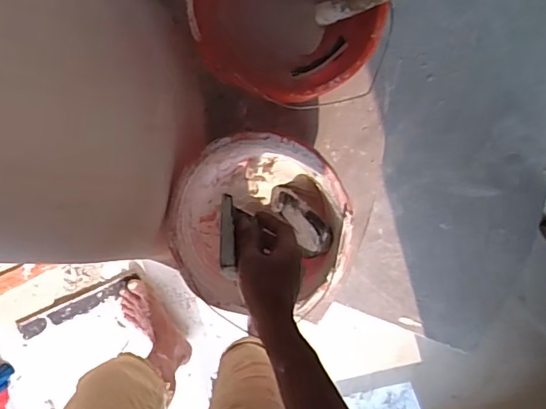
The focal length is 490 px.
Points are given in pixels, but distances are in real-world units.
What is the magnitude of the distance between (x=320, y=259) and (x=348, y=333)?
604 mm

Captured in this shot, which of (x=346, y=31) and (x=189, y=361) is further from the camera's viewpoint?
(x=189, y=361)

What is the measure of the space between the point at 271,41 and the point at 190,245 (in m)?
0.310

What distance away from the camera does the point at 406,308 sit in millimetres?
974

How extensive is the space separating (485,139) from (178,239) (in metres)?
0.611

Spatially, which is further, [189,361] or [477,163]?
[189,361]

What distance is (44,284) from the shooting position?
124.0cm

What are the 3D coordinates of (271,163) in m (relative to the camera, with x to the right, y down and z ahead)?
(-0.002, -0.061, 0.738)

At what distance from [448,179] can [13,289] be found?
1.073 meters

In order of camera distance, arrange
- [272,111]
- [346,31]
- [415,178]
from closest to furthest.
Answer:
[346,31]
[272,111]
[415,178]

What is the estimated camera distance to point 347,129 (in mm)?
771

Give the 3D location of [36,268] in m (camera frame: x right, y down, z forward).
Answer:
(-0.597, 0.161, 1.240)

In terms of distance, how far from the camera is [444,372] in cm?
121.2

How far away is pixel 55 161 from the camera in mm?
444

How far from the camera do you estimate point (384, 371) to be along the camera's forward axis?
122.3cm

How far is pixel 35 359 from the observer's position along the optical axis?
1288 mm

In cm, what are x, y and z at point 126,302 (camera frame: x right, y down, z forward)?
(-35.7, 23.9, 120.1)

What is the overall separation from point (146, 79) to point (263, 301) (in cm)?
29.4

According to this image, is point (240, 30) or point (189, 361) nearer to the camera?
point (240, 30)

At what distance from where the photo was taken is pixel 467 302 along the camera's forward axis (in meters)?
1.060

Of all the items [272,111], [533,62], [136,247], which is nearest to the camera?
[136,247]

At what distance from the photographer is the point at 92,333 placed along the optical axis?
1.258m

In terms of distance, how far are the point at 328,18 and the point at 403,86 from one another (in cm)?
35.7
